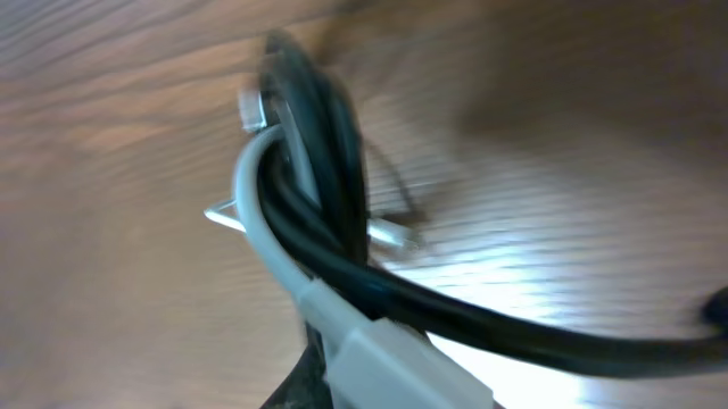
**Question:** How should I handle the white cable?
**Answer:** Gently, without yanking or sharply bending it.

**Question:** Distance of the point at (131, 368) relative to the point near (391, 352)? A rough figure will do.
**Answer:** 11 inches

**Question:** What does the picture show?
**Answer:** A blurry close-up shows a black cable and a white cable bundled together over a brown wood-grain surface.

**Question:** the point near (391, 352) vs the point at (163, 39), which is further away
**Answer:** The point at (163, 39)

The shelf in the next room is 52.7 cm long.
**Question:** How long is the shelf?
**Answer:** The shelf is 52.7 cm long.

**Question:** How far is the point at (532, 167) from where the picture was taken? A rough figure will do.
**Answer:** 5 inches

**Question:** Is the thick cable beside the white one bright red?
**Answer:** No, it's black.

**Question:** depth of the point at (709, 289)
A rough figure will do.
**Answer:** 5 inches

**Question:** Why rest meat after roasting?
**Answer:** So it keeps more of its juices.

